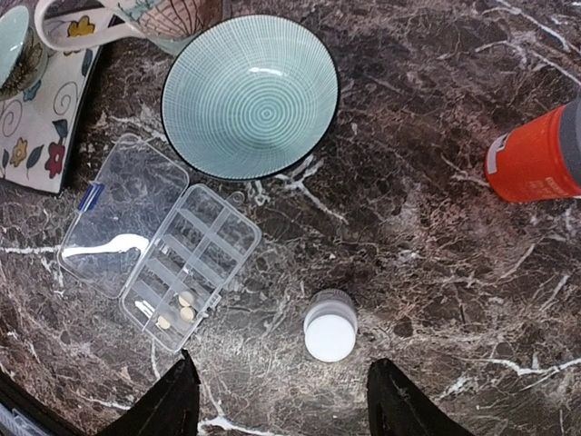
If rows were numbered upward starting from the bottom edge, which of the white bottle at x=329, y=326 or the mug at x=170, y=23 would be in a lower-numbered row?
the white bottle
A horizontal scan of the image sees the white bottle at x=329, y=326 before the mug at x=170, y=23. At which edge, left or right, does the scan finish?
left
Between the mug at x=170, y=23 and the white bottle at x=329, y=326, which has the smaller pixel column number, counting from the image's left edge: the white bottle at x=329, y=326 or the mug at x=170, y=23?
the mug
